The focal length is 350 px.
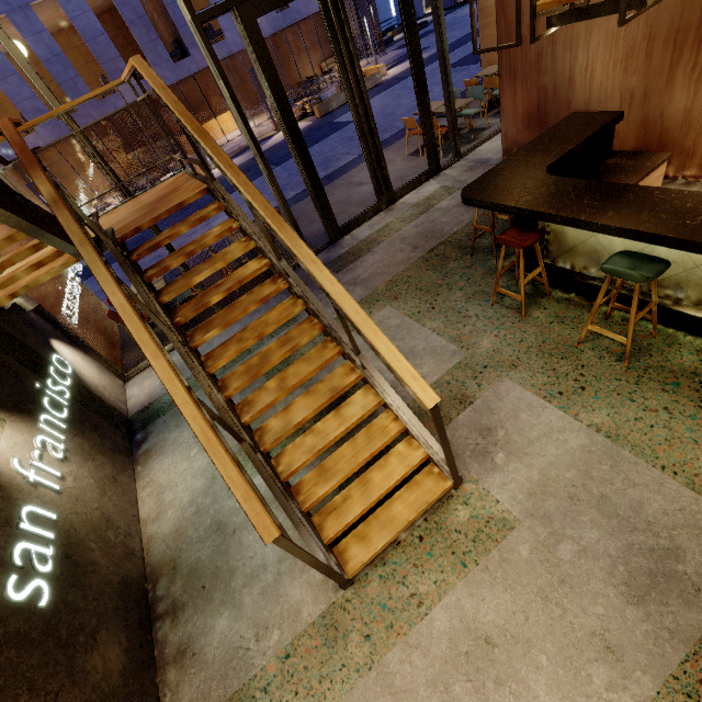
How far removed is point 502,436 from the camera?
10.5 ft

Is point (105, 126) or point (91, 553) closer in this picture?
point (91, 553)

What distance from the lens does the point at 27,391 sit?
12.2ft

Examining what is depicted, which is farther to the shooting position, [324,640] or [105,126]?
[105,126]

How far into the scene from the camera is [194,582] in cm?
325

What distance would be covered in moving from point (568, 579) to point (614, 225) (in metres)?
2.66

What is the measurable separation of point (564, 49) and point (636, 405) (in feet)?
16.7

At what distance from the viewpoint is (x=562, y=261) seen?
4027mm

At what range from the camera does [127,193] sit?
193 inches

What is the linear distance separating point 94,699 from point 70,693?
188mm

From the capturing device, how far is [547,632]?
224cm

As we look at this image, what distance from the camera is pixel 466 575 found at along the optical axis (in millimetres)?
2586

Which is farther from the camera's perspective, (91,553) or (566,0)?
(91,553)

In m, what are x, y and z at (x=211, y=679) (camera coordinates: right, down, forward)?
(-1.07, 2.52, 2.69)

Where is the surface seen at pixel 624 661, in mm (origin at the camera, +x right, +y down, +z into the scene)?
(1597, 1815, 2049)

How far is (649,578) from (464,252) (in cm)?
422

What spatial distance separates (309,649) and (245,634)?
1.93 feet

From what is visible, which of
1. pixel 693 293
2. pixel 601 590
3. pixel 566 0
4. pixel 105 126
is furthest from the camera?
pixel 105 126

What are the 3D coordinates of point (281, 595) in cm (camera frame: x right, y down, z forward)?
(-58, 203, 293)

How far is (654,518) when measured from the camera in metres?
2.44

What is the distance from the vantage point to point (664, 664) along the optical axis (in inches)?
78.5

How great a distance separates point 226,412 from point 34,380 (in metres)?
2.75

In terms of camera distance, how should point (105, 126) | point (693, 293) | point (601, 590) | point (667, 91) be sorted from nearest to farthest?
point (601, 590) → point (693, 293) → point (667, 91) → point (105, 126)
